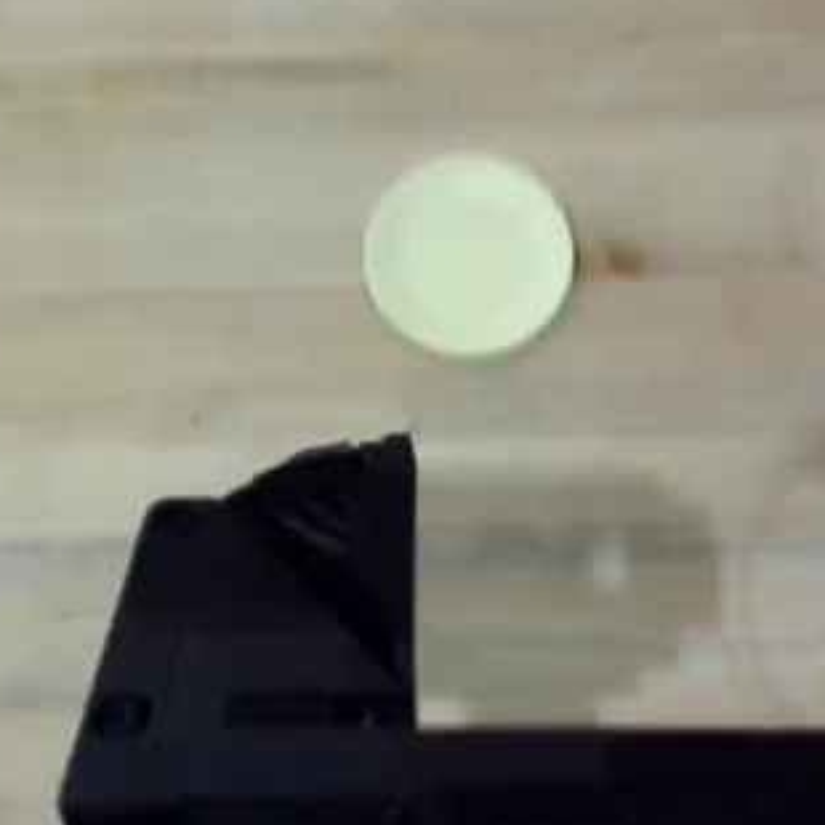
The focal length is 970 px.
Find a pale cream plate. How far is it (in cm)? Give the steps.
Location: (467, 256)
Edges: (394, 180), (545, 330)
Size in the image = √((545 − 394)² + (330 − 180)²) = 213 px
Physical size ≈ 12.1 cm
Distance from the camera = focal length × physical size / size in the image = 970 × 12.1 / 213 = 55.1 cm
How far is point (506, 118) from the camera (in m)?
0.56
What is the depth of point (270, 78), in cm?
56.1
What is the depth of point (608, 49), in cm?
56.1
